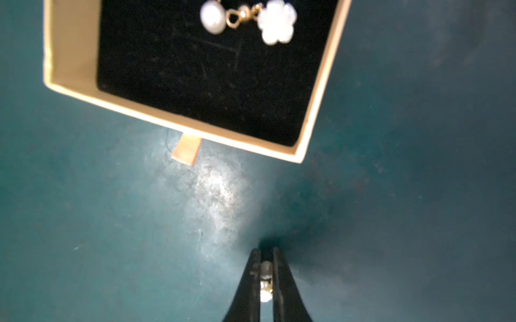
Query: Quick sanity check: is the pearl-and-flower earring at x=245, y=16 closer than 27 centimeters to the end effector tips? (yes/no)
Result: yes
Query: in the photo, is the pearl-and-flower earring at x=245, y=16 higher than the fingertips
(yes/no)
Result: yes
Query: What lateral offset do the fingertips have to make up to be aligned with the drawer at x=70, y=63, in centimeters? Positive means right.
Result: -8.3
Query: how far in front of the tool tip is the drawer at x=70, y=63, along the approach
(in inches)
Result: 1.0
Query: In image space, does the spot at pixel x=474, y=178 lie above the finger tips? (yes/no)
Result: yes
